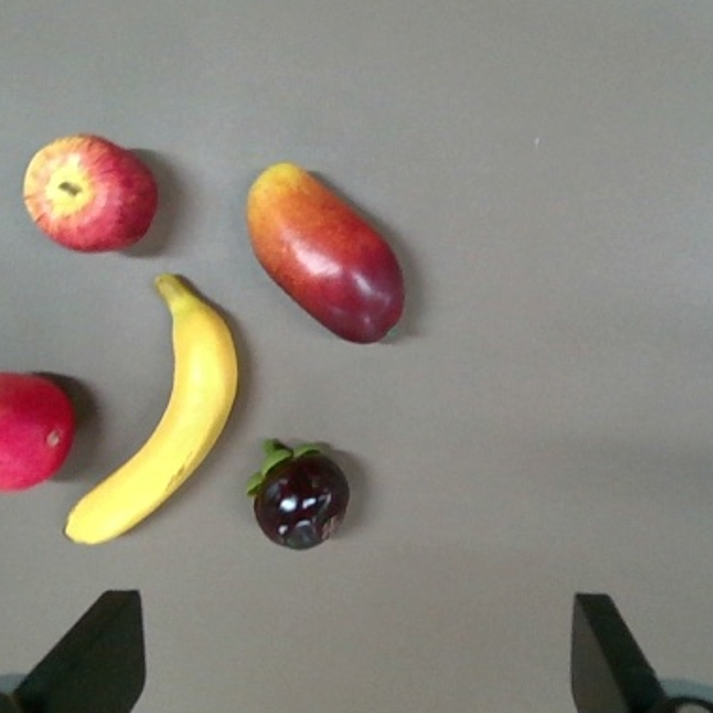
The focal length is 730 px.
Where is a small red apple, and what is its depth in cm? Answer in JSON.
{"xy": [89, 192], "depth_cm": 42.1}
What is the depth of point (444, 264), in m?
0.466
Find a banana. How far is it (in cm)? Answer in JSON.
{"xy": [194, 418], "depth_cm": 45.7}
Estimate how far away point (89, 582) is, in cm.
51.8
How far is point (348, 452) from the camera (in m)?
0.487
